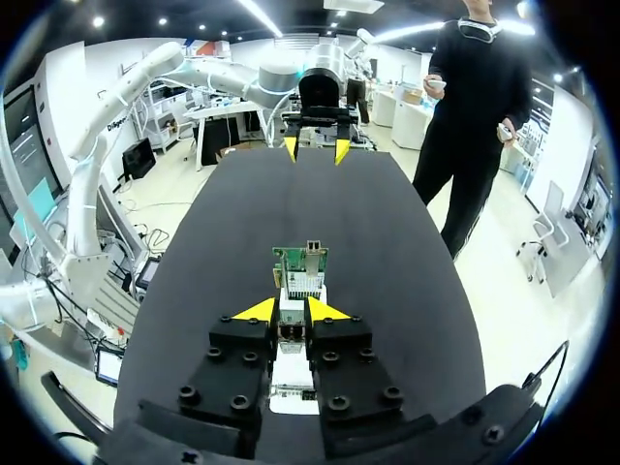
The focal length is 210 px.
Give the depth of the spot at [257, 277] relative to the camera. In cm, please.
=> 37.3
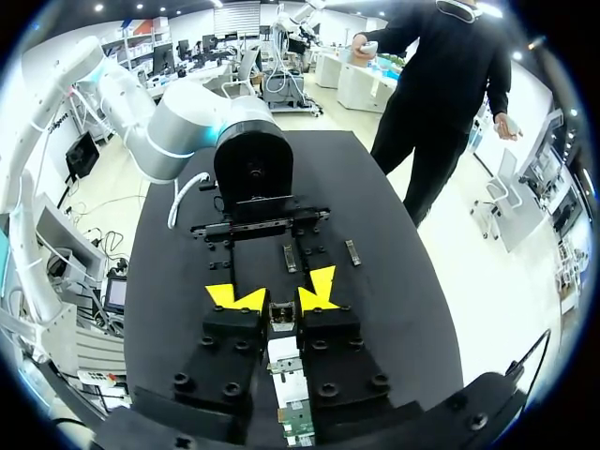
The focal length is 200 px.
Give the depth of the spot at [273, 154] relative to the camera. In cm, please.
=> 15.1
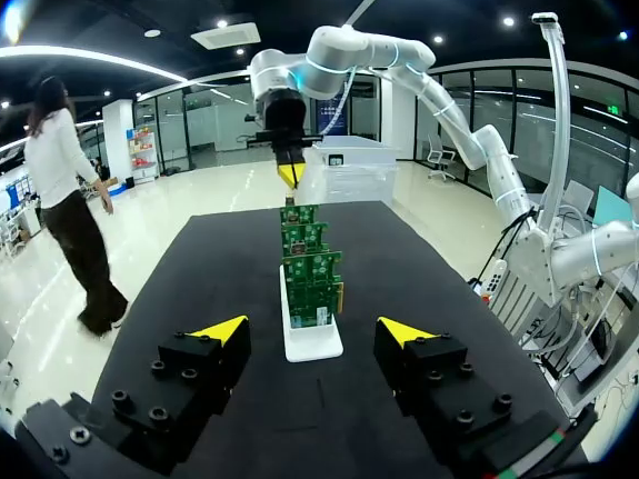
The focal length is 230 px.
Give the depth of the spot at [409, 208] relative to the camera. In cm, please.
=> 291.2
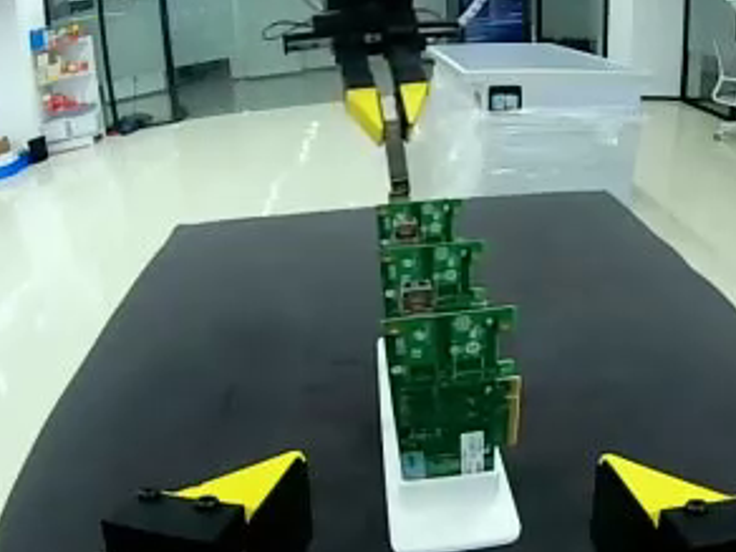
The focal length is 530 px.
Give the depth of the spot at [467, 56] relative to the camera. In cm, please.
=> 279.5
